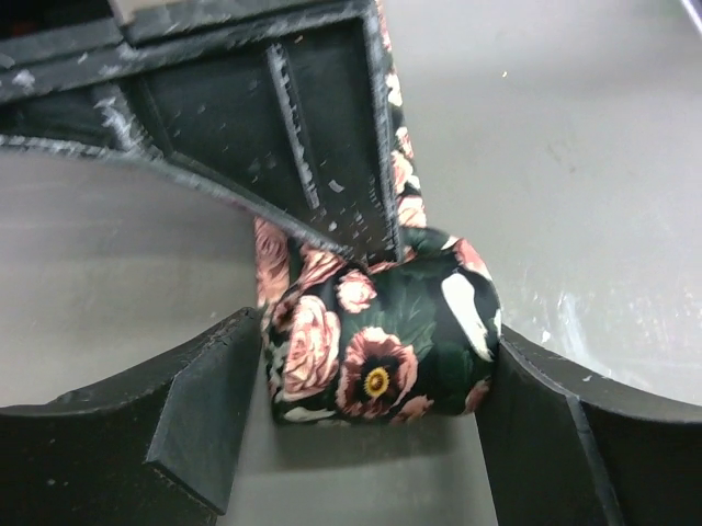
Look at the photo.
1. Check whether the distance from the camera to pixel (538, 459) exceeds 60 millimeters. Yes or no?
Yes.
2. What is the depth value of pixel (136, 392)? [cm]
The camera is 7.7 centimeters from pixel (136, 392).
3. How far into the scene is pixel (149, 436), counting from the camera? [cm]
Approximately 7.4 centimeters.
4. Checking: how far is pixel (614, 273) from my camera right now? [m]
Roughly 0.167 meters from the viewpoint.
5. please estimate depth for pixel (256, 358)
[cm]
I'd say 14.4 centimeters.
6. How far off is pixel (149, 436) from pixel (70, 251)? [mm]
Somewhere around 117 millimeters.
